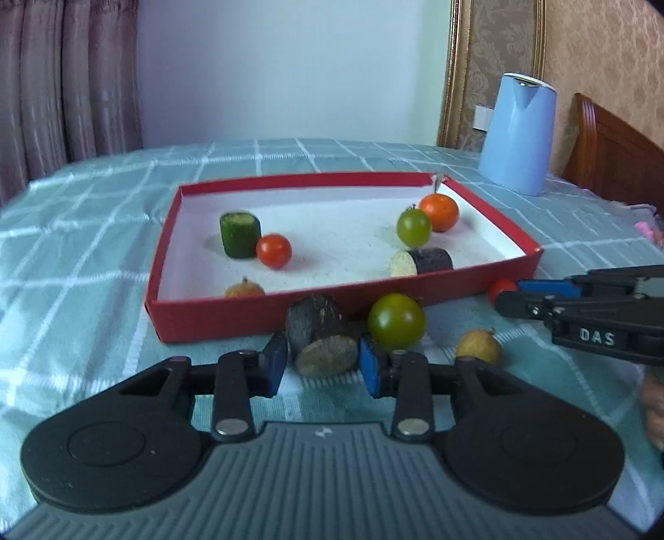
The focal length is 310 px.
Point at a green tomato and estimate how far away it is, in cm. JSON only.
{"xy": [396, 321], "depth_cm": 16.4}
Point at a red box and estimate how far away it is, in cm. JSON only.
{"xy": [233, 317], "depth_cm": 16.0}
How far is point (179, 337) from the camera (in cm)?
16.0
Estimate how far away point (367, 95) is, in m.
1.02
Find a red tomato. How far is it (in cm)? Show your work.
Position in the image: (273, 251)
Opposite edges: (256, 251), (291, 251)
Size in pixels = 291 - 256 = 35 px
Physical size ~ 2.6 cm
Distance from the camera = focal length * physical size / size in pixels = 310 * 2.6 / 35 = 23.0 cm
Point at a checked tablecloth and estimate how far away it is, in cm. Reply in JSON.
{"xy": [83, 249], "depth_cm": 23.8}
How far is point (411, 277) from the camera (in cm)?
18.1
